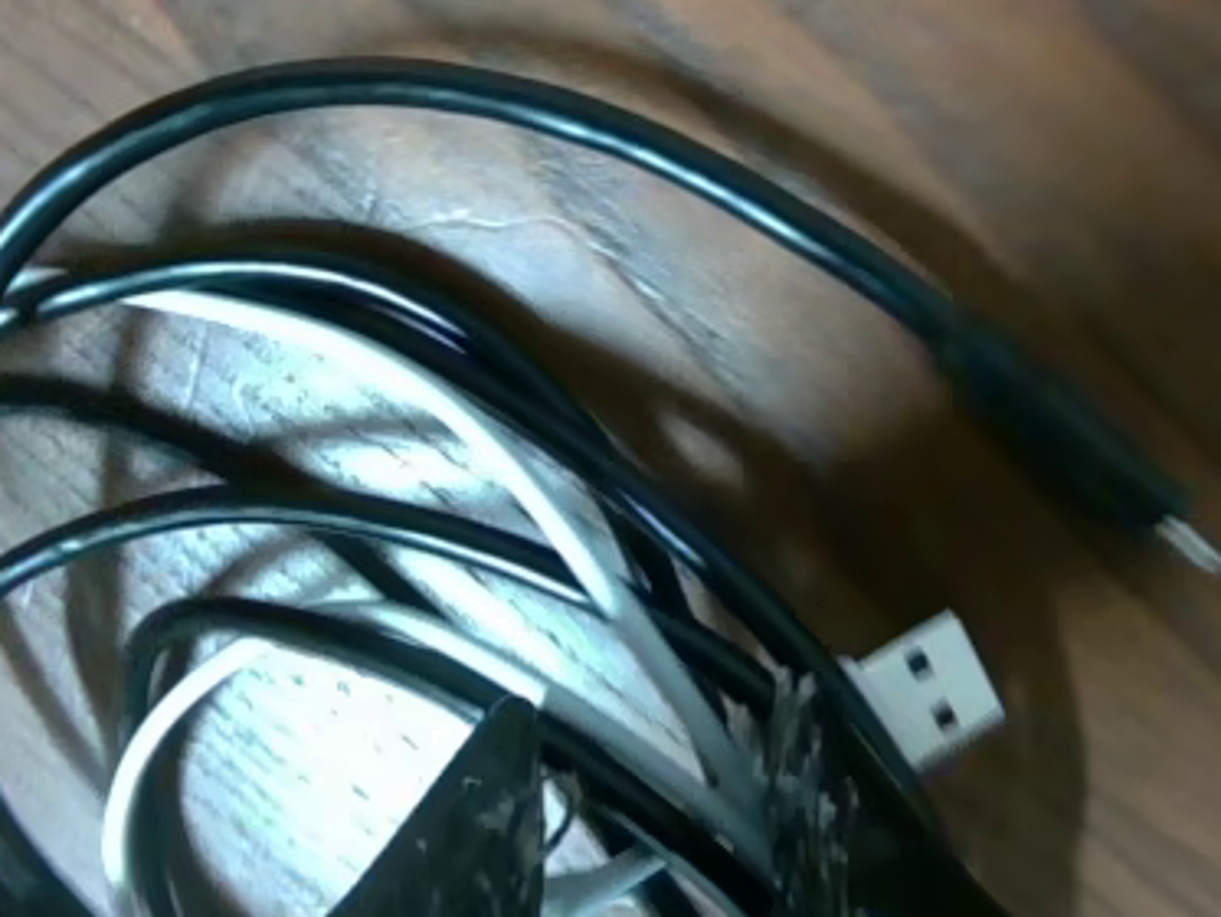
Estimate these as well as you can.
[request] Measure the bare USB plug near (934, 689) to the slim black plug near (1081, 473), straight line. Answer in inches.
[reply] 1.0 in
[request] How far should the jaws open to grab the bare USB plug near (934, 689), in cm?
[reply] 1.1 cm
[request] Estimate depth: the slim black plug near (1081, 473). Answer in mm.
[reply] 101 mm
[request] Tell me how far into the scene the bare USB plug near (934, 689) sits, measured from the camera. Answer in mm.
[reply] 104 mm
